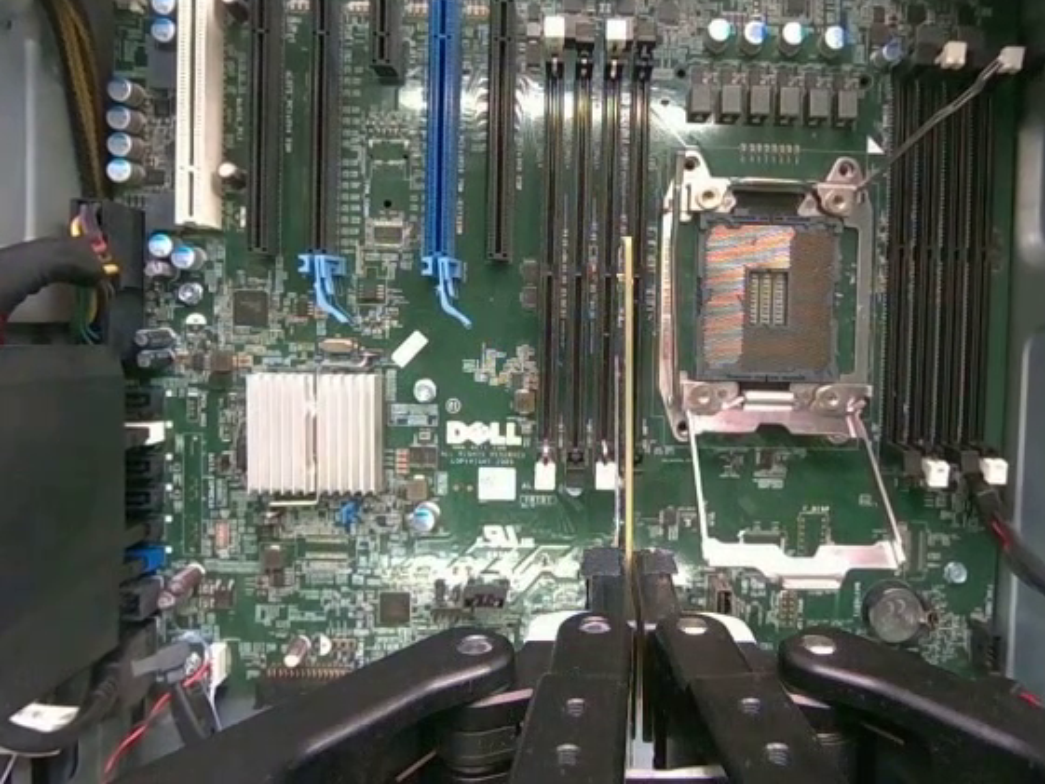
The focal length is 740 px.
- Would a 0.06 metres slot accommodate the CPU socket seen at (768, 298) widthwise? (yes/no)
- No
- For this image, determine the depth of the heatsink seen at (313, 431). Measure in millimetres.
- Roughly 256 millimetres from the viewpoint.
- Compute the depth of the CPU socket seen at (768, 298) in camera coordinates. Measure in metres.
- It's about 0.264 metres away.
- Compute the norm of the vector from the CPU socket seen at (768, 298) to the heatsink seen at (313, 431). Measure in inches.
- Looks like 6.6 inches.
